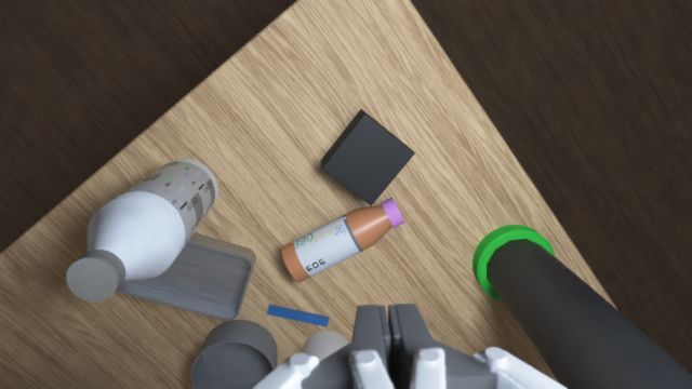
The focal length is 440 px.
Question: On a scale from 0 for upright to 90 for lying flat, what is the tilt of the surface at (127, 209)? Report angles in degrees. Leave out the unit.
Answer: 26

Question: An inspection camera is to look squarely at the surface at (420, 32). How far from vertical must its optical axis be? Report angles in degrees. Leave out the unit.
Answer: 0

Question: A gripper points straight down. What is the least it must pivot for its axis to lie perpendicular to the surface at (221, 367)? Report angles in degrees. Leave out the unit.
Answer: 0

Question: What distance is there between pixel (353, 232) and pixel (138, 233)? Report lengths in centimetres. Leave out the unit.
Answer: 21

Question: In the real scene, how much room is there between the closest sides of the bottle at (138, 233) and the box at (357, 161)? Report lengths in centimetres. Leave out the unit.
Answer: 11

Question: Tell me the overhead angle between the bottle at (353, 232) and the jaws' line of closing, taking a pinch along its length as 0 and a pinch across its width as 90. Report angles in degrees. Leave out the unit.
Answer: 26

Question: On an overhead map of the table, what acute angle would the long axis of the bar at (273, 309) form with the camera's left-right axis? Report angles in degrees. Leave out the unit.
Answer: 16

